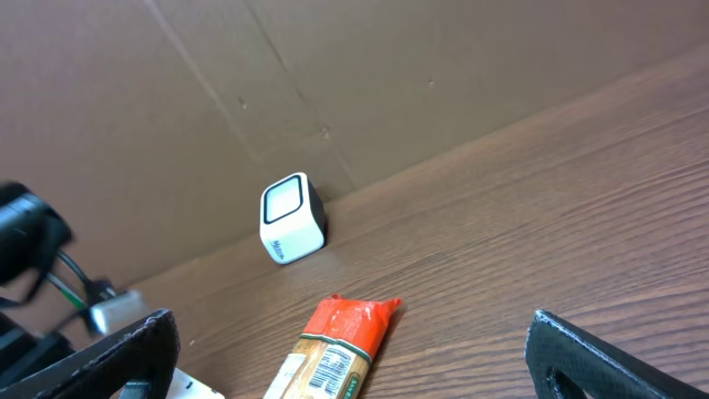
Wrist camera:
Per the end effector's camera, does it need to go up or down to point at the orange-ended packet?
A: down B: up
A: down
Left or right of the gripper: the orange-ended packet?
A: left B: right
A: left
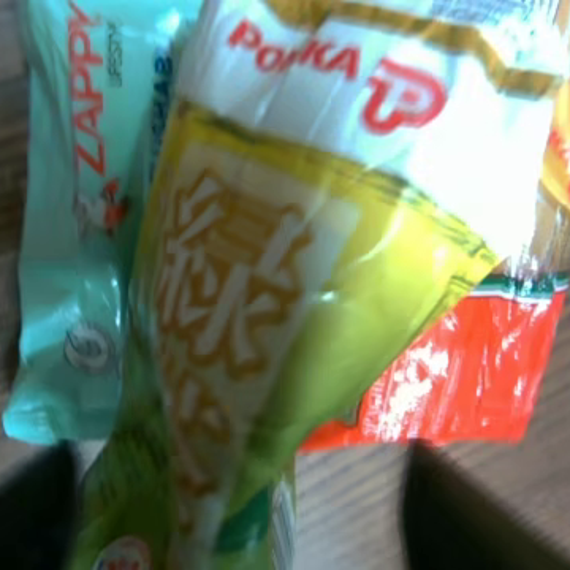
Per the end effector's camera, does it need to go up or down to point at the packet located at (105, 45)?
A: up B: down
A: up
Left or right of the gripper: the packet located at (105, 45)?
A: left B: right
A: left
